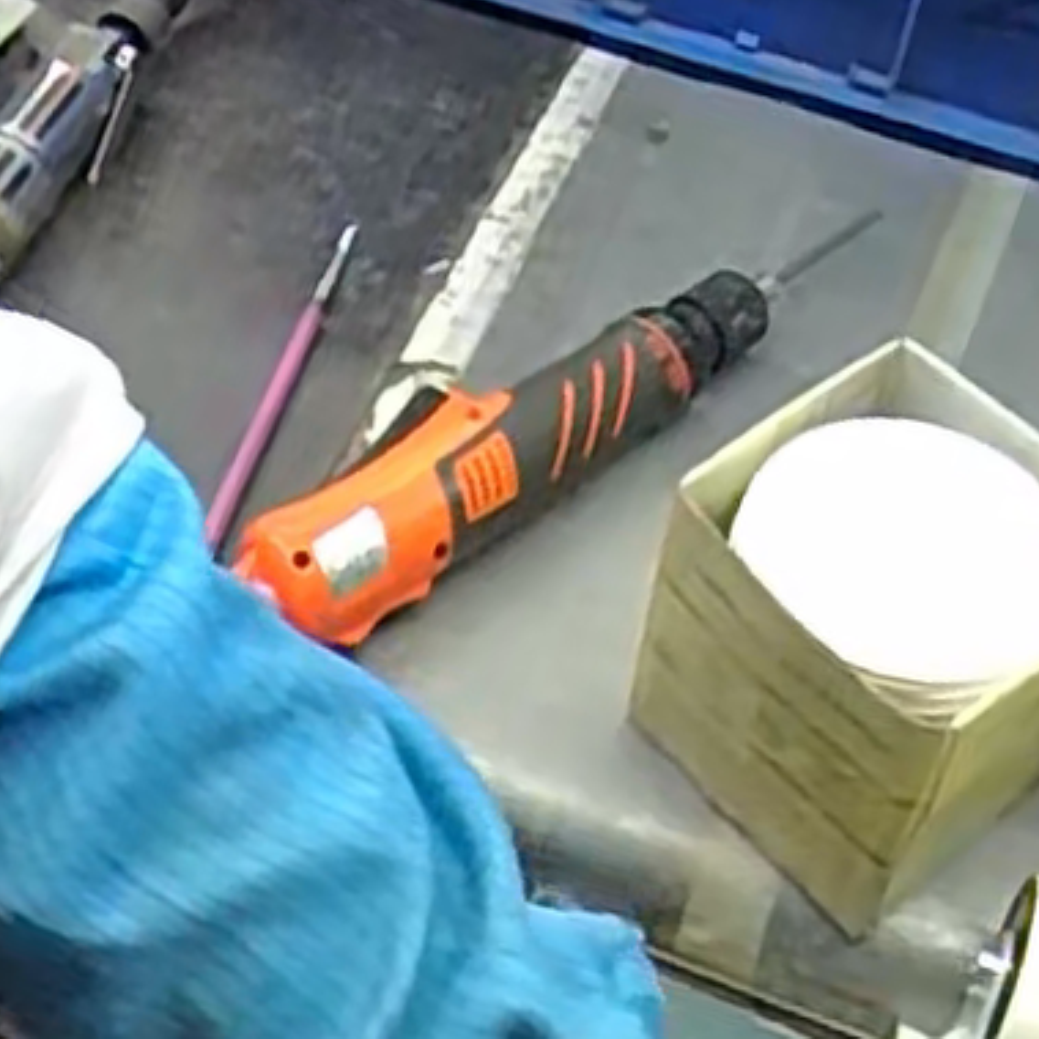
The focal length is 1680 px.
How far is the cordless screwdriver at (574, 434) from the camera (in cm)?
60.0
